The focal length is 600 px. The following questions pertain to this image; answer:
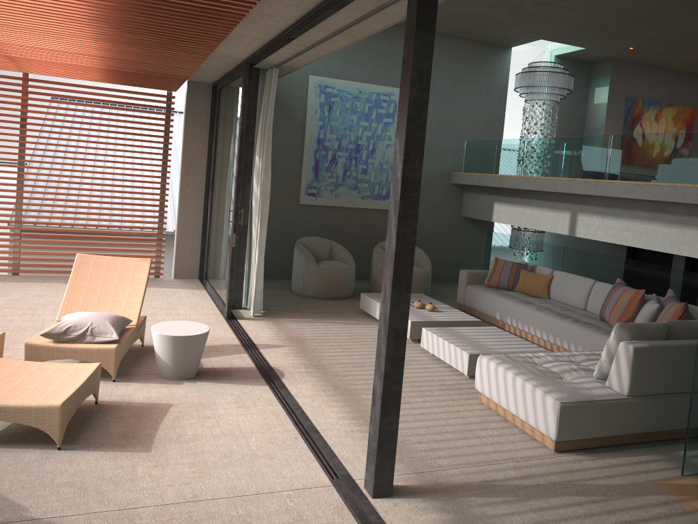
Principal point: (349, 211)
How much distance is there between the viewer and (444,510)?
3.27 metres

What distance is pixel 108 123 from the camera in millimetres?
15546

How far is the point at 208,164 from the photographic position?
913 centimetres

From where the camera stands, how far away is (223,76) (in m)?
8.06

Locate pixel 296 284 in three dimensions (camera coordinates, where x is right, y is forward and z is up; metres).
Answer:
(-0.75, 8.58, -1.04)

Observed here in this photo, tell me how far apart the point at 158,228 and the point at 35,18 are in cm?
470

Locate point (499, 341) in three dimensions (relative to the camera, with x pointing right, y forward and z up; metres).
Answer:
(1.50, 5.98, -1.29)

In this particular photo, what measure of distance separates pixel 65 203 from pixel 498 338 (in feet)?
30.1

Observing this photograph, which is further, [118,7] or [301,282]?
[301,282]

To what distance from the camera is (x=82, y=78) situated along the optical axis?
26.8ft

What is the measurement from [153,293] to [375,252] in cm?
323

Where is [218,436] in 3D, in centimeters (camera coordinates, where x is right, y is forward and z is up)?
(-86, 397, -148)

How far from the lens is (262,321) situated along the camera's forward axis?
273 inches

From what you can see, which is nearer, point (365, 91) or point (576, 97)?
point (365, 91)

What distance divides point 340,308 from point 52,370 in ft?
14.0

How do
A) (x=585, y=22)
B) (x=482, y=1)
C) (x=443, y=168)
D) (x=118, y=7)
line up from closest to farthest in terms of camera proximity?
(x=118, y=7)
(x=482, y=1)
(x=585, y=22)
(x=443, y=168)

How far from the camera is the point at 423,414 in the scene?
4.59m

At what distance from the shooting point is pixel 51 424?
11.7ft

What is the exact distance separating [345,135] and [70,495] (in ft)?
24.2

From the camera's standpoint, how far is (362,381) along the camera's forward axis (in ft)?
17.1

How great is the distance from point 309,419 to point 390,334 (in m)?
1.41

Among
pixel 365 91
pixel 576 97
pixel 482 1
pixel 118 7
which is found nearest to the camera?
pixel 118 7

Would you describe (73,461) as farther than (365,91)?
No
